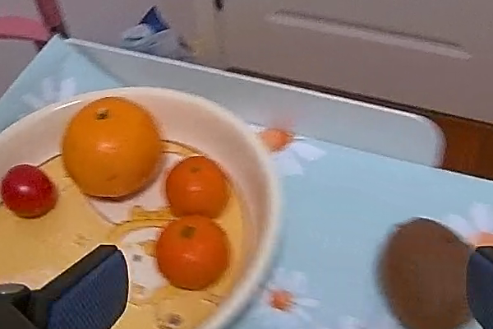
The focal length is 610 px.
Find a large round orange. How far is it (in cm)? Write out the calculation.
Pixel: (112, 140)
Endpoints: (112, 96), (112, 197)
Size in the image = 197 - 96 = 101 px
True size ≈ 5.8 cm
Distance = focal length * true size / size in the image = 610 * 5.8 / 101 = 35.0 cm
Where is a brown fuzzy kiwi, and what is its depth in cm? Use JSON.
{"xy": [423, 258], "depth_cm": 28.6}
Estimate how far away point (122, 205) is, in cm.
35.2
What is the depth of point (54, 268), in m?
0.320
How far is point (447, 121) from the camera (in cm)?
147.7
